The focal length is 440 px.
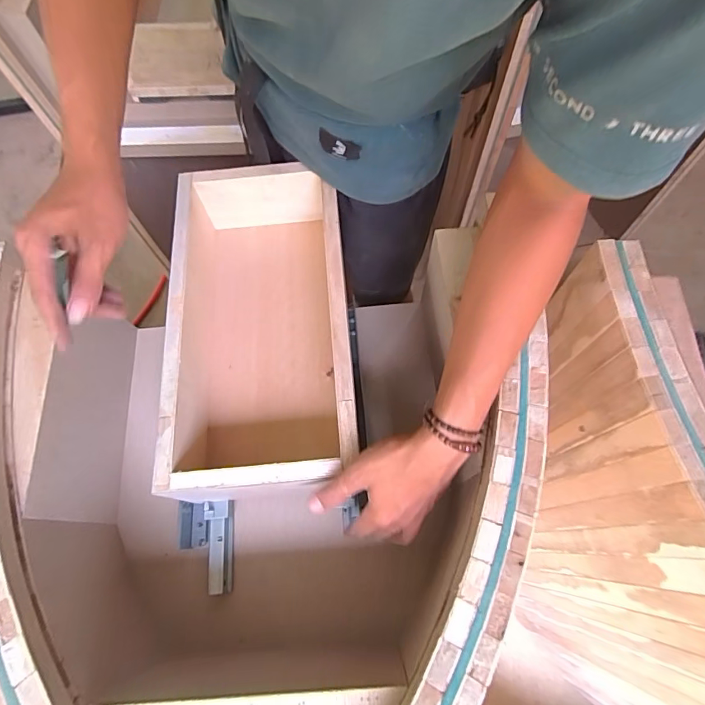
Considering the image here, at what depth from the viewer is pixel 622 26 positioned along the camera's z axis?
0.184 metres

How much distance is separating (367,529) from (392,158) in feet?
1.220

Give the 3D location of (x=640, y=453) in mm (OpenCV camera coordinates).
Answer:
(268, 94, 413)

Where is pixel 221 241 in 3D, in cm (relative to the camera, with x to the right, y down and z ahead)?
(-19.3, -16.2, 64.9)

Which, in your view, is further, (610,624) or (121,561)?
(610,624)

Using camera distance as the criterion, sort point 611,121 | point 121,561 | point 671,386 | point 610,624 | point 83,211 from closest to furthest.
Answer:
point 611,121, point 83,211, point 671,386, point 121,561, point 610,624

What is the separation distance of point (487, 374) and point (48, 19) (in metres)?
0.427

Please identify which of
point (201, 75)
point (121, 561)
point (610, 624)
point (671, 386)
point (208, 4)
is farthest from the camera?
point (201, 75)

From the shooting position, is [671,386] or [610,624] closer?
[671,386]

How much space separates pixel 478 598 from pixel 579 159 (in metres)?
0.301

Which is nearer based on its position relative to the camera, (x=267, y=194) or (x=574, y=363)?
(x=574, y=363)

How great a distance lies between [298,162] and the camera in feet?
1.887

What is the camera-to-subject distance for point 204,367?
1.858 ft

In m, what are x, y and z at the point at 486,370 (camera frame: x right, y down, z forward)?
(0.107, 0.014, 0.353)

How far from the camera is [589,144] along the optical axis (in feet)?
0.781

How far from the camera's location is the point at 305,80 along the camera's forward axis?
0.328 metres

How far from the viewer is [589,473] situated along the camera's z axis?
517 millimetres

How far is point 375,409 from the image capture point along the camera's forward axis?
586 millimetres

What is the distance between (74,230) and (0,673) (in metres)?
0.336

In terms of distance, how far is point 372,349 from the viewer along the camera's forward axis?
2.042 feet

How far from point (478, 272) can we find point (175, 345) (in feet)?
1.060

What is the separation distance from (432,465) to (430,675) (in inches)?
5.67

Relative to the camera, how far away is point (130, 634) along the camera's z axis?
0.477 m
